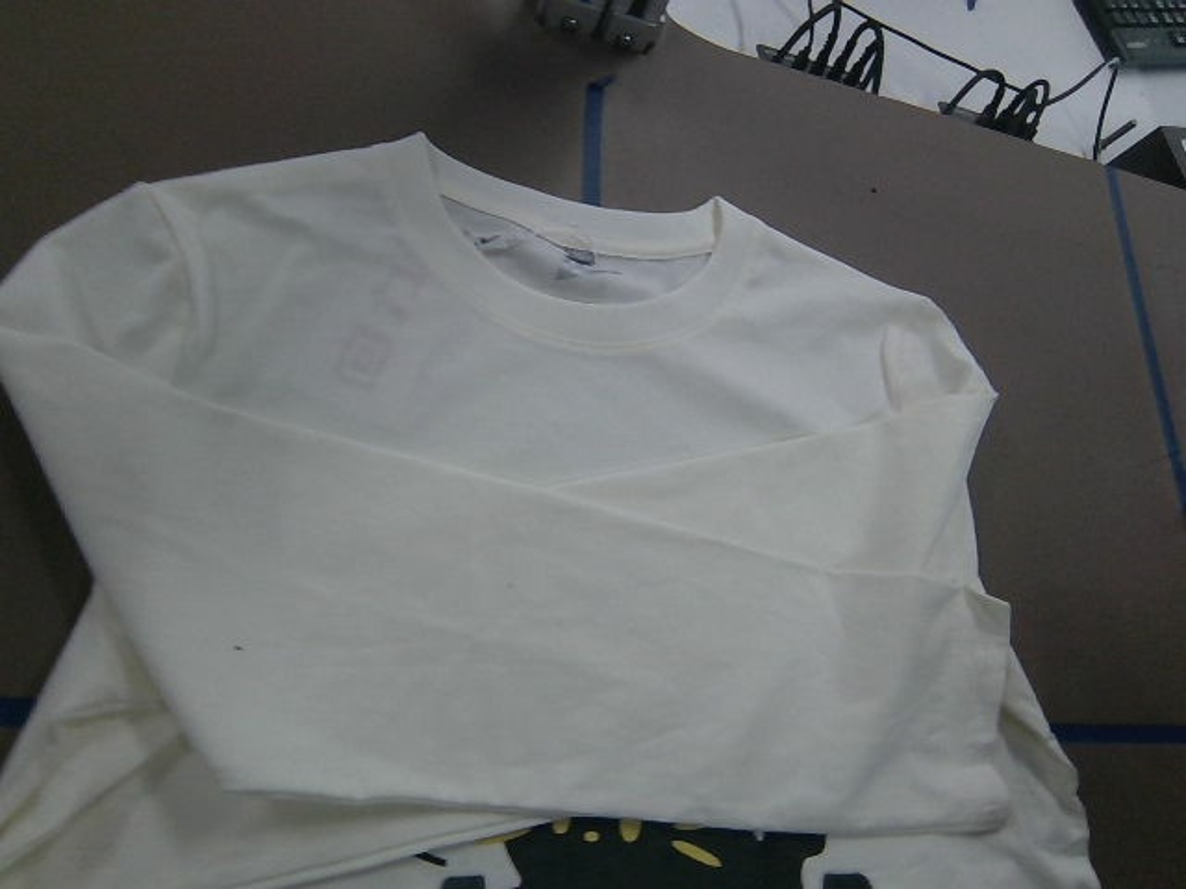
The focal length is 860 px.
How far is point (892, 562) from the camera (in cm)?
44.7
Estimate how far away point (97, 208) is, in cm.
36.7
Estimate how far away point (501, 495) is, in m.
0.39
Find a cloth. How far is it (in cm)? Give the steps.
Location: (495, 504)
Edge pixels: (67, 511), (970, 511)
Span in pixels = 970 - 67 = 903 px
Real span ≈ 42.9 cm
Depth = focal length × real span / span in pixels = 860 × 42.9 / 903 = 40.9 cm
